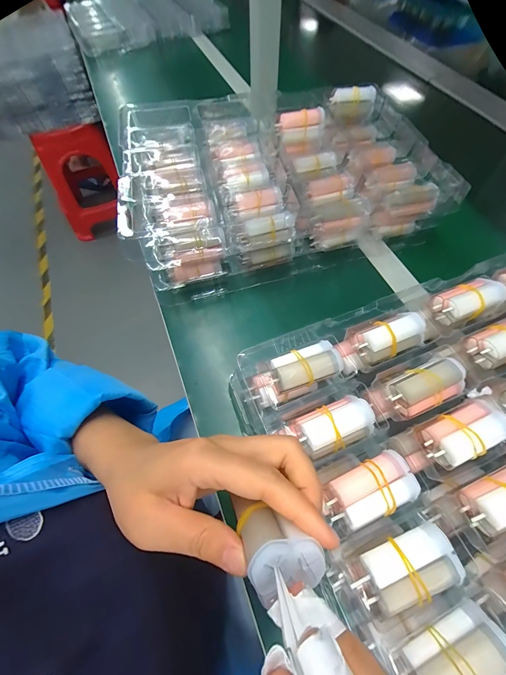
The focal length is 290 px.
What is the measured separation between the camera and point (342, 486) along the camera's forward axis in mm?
212

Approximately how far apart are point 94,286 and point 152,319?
0.32 metres

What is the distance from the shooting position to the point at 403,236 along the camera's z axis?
0.42m

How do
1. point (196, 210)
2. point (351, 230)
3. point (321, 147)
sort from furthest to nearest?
1. point (321, 147)
2. point (351, 230)
3. point (196, 210)

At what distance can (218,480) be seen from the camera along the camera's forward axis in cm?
15.0

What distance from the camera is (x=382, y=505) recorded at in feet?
0.68

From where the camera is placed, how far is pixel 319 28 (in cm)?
193.7

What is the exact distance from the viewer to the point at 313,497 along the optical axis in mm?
158

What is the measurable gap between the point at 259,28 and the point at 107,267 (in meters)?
0.99

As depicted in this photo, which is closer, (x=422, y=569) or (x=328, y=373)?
(x=422, y=569)

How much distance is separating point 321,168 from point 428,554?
1.428 ft

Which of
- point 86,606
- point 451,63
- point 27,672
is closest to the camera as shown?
point 27,672

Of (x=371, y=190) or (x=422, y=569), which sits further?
(x=371, y=190)

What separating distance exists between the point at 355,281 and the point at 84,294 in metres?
1.30

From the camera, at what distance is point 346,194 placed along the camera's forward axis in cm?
38.3

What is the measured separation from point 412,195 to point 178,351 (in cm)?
36.0

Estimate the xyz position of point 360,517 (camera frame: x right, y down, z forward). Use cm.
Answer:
(7.7, 13.0, 20.6)

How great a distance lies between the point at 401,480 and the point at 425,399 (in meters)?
0.07

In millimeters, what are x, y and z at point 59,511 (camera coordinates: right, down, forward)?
(-115, 104, 171)

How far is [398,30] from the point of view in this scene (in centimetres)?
109.7

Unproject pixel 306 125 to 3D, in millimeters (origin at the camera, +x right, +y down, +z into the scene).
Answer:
(72, -289, 389)

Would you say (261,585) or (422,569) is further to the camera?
(422,569)

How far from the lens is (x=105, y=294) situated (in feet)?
4.43
